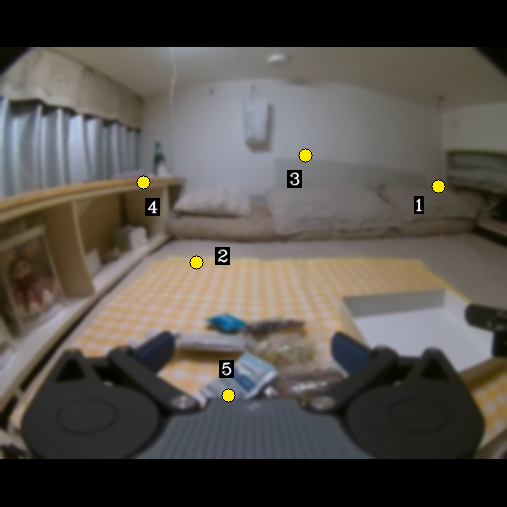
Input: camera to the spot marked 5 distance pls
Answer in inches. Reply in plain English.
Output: Its depth is about 11.0in.
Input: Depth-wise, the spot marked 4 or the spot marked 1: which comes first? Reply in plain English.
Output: The spot marked 4 is in front.
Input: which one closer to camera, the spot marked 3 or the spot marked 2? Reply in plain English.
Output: It looks like the spot marked 2 is nearer.
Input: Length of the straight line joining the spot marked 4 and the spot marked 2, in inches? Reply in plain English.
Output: Just about 15.1in.
